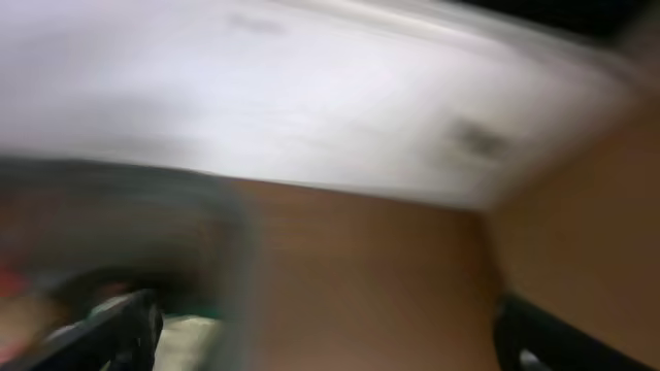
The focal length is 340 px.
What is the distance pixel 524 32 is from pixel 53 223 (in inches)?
25.80

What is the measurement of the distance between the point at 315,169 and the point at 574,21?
0.489 meters

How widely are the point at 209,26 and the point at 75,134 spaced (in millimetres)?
315

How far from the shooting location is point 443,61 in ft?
1.588

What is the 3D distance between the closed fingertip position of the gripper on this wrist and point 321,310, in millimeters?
511

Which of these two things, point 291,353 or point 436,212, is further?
point 436,212

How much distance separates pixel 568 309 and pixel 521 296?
0.099 metres

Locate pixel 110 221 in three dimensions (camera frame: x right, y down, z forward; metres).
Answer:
(-0.229, 0.039, 0.353)

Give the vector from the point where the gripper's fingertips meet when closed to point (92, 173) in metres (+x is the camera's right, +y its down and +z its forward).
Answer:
(-0.216, -0.045, 0.211)

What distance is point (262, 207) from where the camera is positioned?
65.2 cm

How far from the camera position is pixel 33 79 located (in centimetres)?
44.8

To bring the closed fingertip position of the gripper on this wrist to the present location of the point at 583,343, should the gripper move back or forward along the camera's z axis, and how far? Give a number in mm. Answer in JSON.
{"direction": "back", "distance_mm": 30}

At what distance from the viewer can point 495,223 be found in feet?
2.497

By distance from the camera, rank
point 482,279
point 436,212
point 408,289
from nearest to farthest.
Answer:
point 408,289 → point 482,279 → point 436,212

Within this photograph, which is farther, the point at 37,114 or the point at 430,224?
the point at 430,224

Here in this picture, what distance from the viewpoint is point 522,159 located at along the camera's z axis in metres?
0.703

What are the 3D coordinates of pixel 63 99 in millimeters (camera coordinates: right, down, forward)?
(-380, -123, 477)

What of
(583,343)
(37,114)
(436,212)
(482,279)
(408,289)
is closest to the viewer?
(583,343)

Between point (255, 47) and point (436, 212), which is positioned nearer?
point (255, 47)

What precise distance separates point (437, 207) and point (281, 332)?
0.453 m

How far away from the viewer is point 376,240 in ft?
2.245

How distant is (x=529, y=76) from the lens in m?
0.523

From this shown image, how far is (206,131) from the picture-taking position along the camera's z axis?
561 millimetres

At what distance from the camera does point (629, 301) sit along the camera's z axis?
501 millimetres

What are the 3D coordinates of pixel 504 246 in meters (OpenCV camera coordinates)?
(0.390, 0.136, 0.729)

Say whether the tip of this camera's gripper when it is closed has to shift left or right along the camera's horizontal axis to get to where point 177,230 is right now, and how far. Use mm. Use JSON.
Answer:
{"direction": "left", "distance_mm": 167}

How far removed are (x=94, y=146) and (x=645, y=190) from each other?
0.877 m
